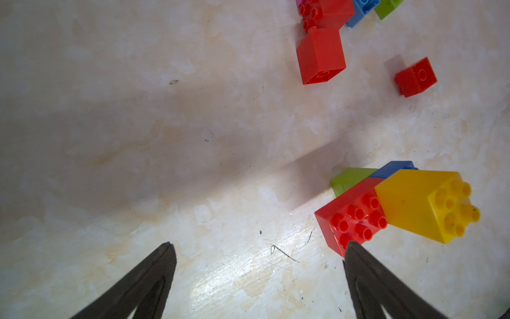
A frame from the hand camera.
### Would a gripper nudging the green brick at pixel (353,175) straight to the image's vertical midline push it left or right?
Left

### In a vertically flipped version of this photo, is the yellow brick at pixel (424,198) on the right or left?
Right

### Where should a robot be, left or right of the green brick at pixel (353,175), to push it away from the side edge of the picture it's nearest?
Right

